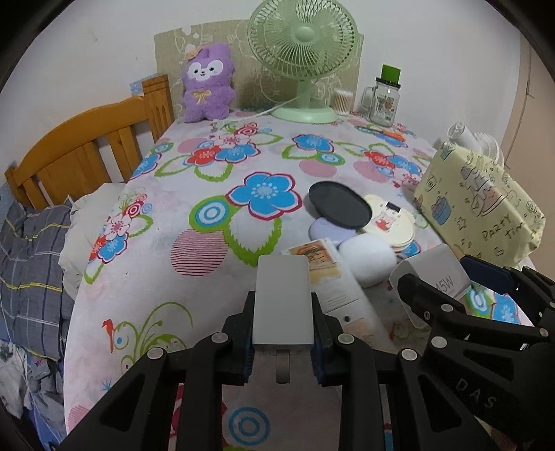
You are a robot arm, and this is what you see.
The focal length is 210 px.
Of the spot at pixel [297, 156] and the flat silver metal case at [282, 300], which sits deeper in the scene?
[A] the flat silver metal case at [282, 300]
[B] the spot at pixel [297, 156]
B
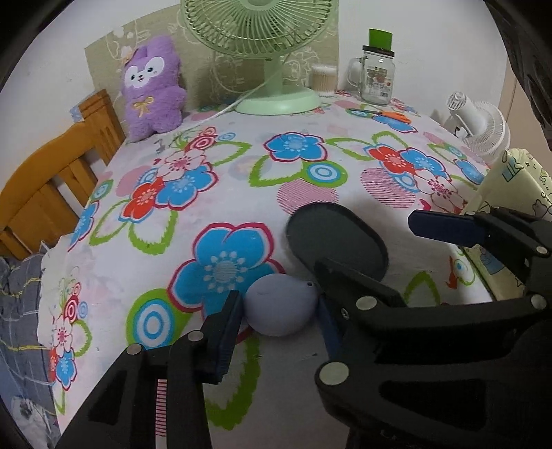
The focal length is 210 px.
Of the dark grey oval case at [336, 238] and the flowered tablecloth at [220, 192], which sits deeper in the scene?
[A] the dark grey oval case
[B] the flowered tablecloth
B
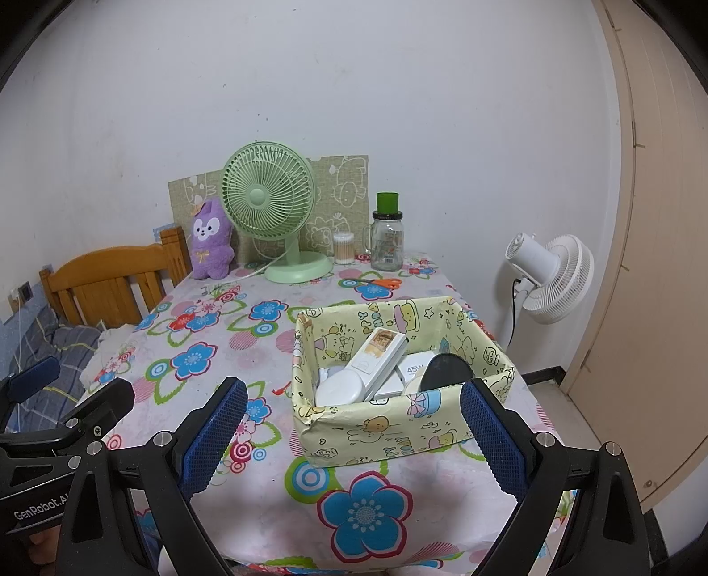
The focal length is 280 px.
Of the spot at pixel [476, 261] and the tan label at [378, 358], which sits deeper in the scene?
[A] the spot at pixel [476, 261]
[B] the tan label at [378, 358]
A
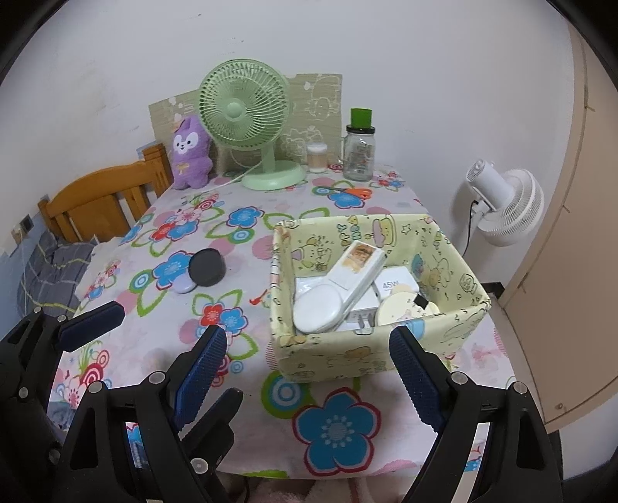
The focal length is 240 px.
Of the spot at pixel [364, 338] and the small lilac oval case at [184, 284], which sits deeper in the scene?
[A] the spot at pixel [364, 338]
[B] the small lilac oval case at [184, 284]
B
